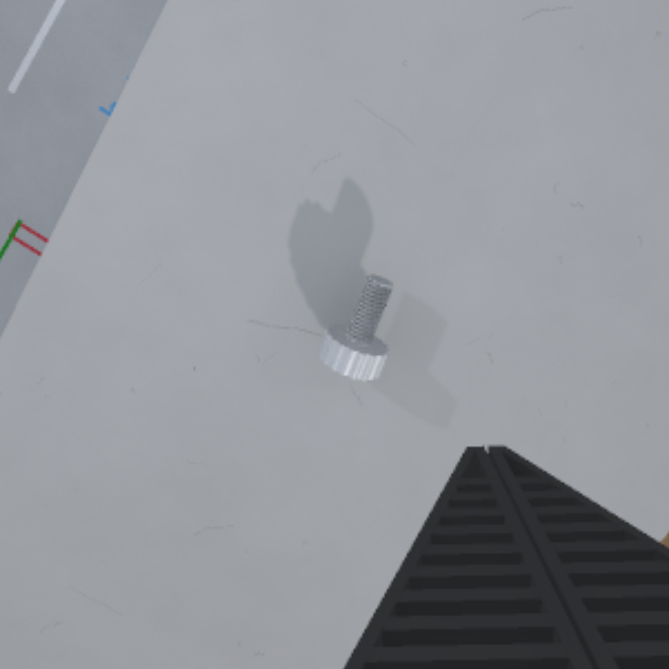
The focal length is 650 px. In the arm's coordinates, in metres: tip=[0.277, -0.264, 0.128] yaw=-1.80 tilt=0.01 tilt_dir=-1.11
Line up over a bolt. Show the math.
Bolt: pixel (358, 341)
Spot straight below the gripper: (414, 287)
Gap right in the image ≈ -0.026 m
Gap up in the image ≈ -0.017 m
Image right, in the arm's axes = (cos(yaw), sin(yaw)) = (cos(-1.80), sin(-1.80)) = (-0.227, -0.974)
Image up, in the arm's axes = (-sin(yaw), cos(yaw)) = (0.974, -0.227)
Move = gap right × image right + gap up × image up = -0.026 × (-0.227, -0.974) + (-0.017) × (0.974, -0.227) = (-0.011, 0.029) m
New position = tip + move = (0.277, -0.264) + (-0.011, 0.029) = (0.266, -0.235) m
Distance to move = √((-0.011)² + 0.029²) = 0.031 m
Lined up before moving (within 0.02 m)? 0.031 ≥ 0.02, so no
